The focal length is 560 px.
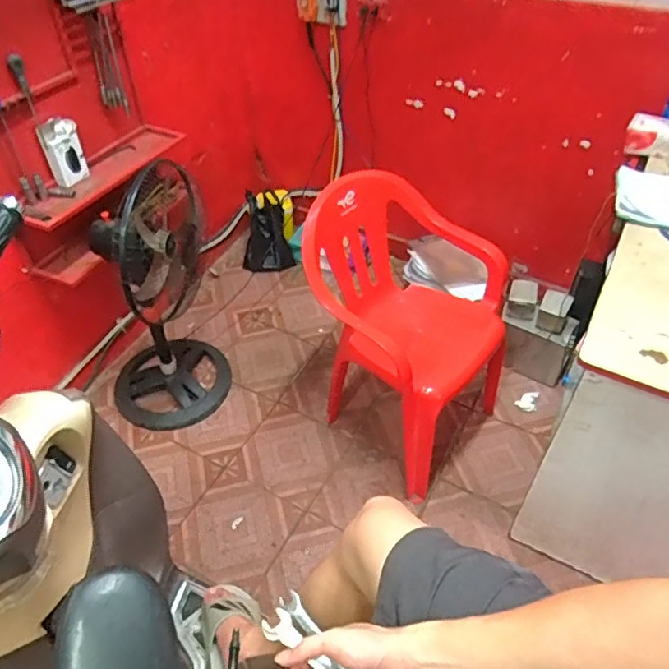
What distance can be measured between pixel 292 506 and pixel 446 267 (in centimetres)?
108.8

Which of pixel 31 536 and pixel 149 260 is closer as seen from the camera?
pixel 31 536

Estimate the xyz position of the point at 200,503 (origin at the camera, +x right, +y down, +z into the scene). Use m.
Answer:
(-0.400, 0.506, 1.691)

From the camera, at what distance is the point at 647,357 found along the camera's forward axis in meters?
1.05

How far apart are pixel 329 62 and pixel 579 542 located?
201.9cm

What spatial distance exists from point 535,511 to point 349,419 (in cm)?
67.8

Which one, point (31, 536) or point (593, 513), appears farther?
point (593, 513)

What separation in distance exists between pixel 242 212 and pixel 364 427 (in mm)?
1318

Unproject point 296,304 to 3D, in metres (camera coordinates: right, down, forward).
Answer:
(-0.159, -0.125, 2.348)

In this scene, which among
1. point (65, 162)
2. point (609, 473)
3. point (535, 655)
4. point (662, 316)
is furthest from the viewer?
point (65, 162)

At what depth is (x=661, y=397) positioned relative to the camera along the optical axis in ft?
3.35

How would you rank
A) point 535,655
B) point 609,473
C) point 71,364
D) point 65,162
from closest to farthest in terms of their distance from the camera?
1. point 535,655
2. point 609,473
3. point 65,162
4. point 71,364

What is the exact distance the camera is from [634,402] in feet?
3.49

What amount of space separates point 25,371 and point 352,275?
3.531 ft

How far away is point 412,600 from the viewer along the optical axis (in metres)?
0.59

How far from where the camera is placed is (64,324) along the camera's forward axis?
190.1 centimetres

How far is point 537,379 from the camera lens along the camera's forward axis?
1.93m

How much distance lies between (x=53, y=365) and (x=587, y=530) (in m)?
1.68

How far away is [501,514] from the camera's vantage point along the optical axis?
1.63 m

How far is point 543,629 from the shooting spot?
0.43 m

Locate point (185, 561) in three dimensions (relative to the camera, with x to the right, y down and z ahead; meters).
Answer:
(-0.413, 0.630, 1.564)

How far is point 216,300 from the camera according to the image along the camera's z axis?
7.788 ft
